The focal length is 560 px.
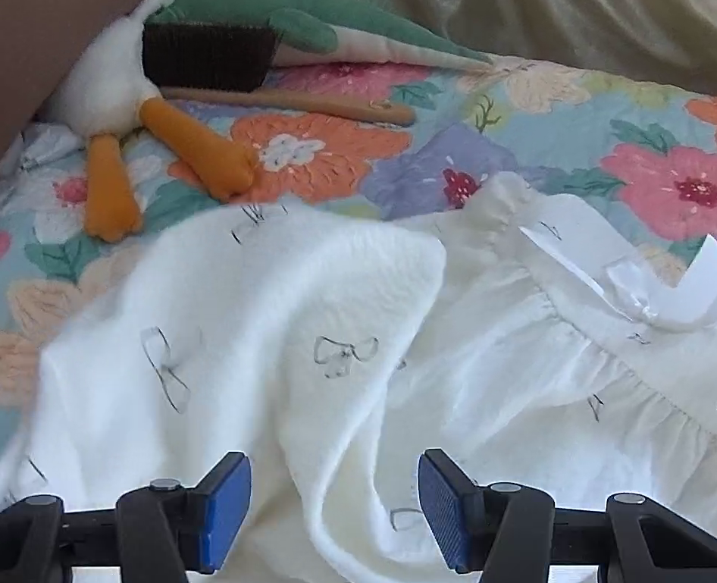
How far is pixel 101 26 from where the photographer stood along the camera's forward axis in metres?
0.475

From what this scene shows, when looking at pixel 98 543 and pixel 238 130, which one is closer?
pixel 98 543

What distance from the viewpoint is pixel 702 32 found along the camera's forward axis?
580 millimetres

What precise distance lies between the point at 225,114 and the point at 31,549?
1.632 ft

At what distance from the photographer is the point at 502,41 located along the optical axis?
2.679 feet

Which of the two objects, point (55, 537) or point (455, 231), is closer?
point (55, 537)

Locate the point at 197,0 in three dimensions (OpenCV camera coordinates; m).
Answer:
(-0.168, -0.318, 0.535)

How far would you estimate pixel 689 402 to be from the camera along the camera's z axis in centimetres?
22.4

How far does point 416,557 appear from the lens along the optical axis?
0.173 metres

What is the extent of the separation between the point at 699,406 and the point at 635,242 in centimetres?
16.0

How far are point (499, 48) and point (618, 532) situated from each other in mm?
881

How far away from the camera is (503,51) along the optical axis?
2.706 feet

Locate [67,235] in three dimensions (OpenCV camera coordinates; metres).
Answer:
(-0.219, -0.046, 0.387)

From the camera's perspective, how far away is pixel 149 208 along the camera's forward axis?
0.413 m

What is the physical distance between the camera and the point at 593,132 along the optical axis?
46.6cm

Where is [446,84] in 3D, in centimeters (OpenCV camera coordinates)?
(8.7, -20.4, 52.7)

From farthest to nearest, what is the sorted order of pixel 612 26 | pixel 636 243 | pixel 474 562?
pixel 612 26
pixel 636 243
pixel 474 562

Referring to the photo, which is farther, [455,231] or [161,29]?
[161,29]

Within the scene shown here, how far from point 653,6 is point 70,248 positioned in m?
0.742

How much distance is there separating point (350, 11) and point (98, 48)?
0.825 feet

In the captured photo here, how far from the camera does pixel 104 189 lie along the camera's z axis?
1.322 feet

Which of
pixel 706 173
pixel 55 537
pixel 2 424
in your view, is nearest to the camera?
pixel 55 537

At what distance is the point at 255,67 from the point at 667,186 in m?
0.389
